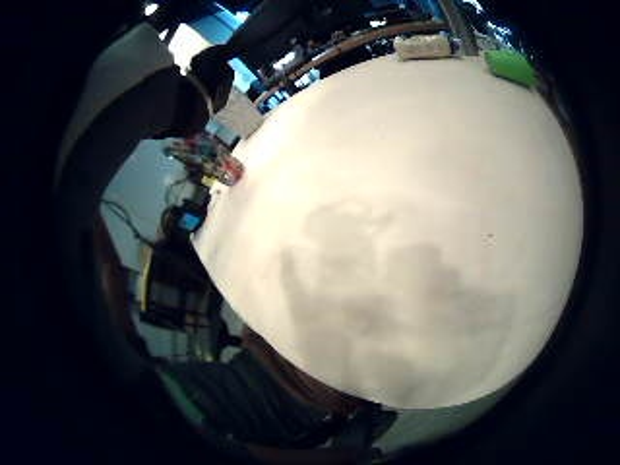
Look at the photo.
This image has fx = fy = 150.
The point at <444, 150> to the point at <276, 297>, how far in millimetres? Answer: Around 245mm.
The point at <351, 343> to the point at <415, 272>, how far in millimetres? Answer: Around 80mm.
The point at <355, 136> to the point at <303, 248>, how far in millimetres? Answer: Around 169mm.
So which is further, the point at <276, 297> or the point at <355, 136>? Answer: The point at <355, 136>.
What's the range from the camera to the point at <444, 150> in millimetres? Answer: Around 116mm.
Depth reading at the point at <407, 270> in millimetres? Answer: Around 98mm.
Can you tell how far the point at <303, 248> is from the camera in millimetres? Answer: Around 161mm.
How far does the camera sit from the point at <415, 272> in millimetres? Answer: Around 94mm.
